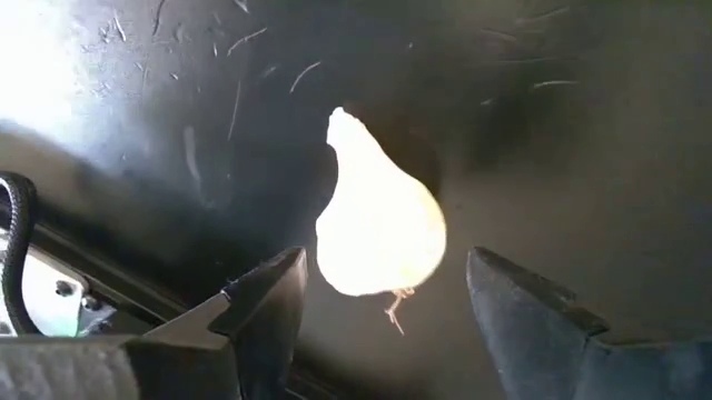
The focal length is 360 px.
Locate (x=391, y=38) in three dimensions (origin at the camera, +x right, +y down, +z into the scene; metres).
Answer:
(0.011, -0.057, 0.124)

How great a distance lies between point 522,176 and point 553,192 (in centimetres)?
1.4

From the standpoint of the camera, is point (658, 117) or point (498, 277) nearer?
point (498, 277)

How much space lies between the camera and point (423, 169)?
0.140 m

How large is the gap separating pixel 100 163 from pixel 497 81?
0.565 ft

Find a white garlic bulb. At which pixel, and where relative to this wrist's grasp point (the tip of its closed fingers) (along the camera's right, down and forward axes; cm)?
(378, 217), offset (-0.4, -1.5, 0.5)

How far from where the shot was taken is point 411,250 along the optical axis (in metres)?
0.113

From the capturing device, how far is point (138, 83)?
5.73 inches

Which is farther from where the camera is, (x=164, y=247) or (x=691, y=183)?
(x=164, y=247)

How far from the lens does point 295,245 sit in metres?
0.162

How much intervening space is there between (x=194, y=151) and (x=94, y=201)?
0.064 meters

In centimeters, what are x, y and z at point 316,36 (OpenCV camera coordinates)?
(-1.5, -6.0, 12.8)

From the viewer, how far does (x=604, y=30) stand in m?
0.113

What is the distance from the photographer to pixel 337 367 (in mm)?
187

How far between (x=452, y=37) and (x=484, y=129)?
0.111 ft

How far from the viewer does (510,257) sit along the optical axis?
0.147 metres

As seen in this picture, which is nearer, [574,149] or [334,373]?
[574,149]

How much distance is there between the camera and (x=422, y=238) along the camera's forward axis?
0.372 feet
